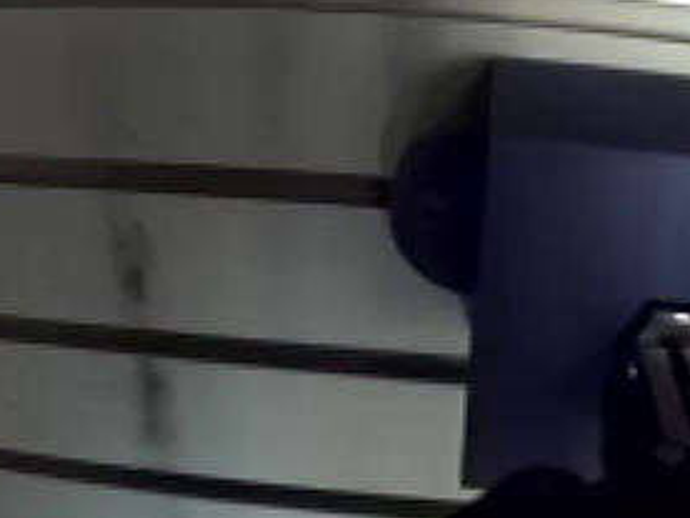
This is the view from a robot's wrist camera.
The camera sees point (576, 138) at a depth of 0.165 m.
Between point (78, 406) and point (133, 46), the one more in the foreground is point (133, 46).
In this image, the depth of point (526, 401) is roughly 0.183 m.
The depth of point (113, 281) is 0.267 m.
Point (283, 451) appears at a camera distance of 0.282 m.
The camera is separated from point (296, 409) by 0.275 m.
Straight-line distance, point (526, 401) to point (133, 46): 0.134 m.
